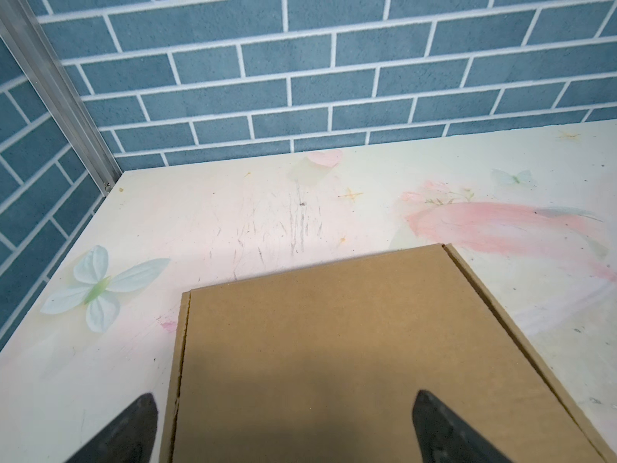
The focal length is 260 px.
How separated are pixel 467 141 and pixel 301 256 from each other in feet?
1.046

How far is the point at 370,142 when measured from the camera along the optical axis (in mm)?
461

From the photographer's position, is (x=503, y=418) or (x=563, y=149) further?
(x=563, y=149)

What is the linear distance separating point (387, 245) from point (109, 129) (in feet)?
1.462

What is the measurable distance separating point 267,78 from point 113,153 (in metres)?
0.283

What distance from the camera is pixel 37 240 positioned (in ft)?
0.967

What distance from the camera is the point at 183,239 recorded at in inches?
11.18

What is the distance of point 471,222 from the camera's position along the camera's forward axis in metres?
0.293

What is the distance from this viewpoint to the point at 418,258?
0.200m

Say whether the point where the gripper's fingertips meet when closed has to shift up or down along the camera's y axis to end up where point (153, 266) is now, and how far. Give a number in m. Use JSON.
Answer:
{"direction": "up", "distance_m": 0.024}

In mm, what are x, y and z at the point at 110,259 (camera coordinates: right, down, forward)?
(-219, 29, 263)

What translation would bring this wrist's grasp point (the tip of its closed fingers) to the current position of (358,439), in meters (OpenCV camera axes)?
(0.034, 0.035, 0.032)

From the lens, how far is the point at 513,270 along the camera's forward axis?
0.813ft

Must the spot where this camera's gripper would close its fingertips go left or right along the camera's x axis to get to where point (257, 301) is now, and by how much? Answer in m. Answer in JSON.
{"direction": "left", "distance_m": 0.026}

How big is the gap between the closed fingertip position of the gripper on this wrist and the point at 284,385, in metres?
0.053

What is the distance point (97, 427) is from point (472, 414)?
0.753 feet

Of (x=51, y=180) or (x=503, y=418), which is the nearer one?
(x=503, y=418)

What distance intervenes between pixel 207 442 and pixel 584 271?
1.049 ft

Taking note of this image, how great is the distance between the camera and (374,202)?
1.055 ft

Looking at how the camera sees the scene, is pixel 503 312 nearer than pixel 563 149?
Yes

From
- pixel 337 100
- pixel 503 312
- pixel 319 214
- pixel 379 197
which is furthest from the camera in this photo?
pixel 337 100

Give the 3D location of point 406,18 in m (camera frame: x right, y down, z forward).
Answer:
(0.119, -0.247, 0.362)

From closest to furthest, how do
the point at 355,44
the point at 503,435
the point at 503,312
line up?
1. the point at 503,435
2. the point at 503,312
3. the point at 355,44

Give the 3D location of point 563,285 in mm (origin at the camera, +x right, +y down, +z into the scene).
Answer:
(210, 43, 237)

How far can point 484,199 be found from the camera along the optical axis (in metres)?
0.321

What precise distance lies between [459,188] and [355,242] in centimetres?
15.7

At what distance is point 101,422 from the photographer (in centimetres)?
15.6
